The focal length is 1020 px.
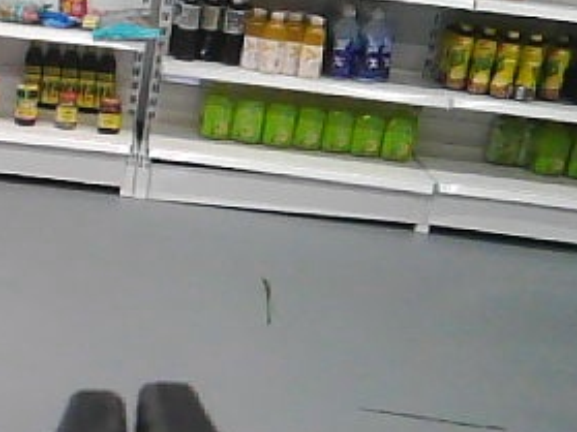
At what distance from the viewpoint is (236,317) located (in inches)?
97.84

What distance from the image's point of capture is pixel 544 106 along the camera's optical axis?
129.99 inches

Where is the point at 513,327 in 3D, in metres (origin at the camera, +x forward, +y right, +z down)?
(2.631, 0.542, 0.273)

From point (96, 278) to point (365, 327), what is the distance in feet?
2.210

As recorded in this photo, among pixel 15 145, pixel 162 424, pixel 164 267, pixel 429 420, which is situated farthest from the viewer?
pixel 15 145

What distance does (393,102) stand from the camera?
3.191 metres

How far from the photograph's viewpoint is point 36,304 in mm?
2350

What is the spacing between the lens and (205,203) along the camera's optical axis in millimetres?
3192

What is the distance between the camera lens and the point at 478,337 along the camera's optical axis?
99.57 inches

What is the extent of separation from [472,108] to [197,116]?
0.865 meters

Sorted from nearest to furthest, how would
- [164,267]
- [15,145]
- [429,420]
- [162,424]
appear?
[162,424]
[429,420]
[164,267]
[15,145]

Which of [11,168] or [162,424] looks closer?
[162,424]

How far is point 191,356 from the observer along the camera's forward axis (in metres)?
2.249

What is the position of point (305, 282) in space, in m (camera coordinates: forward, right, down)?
(2.760, 0.043, 0.176)

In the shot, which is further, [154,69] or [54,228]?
[154,69]

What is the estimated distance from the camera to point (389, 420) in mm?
2143

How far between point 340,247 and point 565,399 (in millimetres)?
905

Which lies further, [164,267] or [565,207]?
[565,207]

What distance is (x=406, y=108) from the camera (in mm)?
3328

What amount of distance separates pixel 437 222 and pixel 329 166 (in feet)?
1.217

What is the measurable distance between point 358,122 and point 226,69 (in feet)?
1.591

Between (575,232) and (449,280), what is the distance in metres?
0.554

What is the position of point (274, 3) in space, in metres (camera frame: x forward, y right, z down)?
(3.235, -0.045, -0.670)
